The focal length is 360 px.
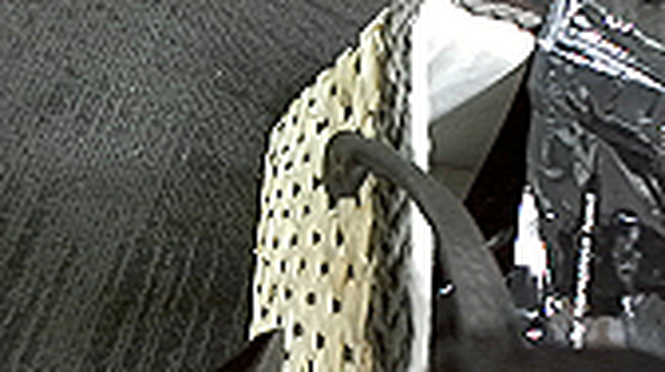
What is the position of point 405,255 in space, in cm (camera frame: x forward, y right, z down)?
(12.1, 2.6, 2.0)

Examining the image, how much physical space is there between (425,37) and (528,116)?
72 millimetres

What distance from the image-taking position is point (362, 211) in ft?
0.463

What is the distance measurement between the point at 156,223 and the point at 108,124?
2.99 inches

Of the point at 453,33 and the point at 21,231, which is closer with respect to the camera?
the point at 453,33

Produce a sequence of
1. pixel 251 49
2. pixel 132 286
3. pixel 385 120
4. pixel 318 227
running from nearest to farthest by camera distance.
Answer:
pixel 385 120
pixel 318 227
pixel 132 286
pixel 251 49

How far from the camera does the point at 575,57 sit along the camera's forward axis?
0.601ft

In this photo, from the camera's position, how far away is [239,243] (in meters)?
0.267

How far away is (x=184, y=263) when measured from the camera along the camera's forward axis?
0.248 m

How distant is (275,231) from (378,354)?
0.421 ft

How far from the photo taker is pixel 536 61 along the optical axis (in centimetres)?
17.4

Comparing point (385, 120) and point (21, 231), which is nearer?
point (385, 120)

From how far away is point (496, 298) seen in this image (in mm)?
82

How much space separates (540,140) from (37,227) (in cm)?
28.9

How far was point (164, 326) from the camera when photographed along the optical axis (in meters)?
0.236

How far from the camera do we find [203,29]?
0.288m

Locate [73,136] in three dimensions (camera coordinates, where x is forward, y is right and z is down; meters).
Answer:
(0.233, -0.168, -0.039)

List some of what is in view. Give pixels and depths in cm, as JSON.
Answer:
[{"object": "dark carpet floor", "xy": [120, 164], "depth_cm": 24.3}, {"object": "woven beige basket", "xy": [326, 247], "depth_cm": 16.7}]
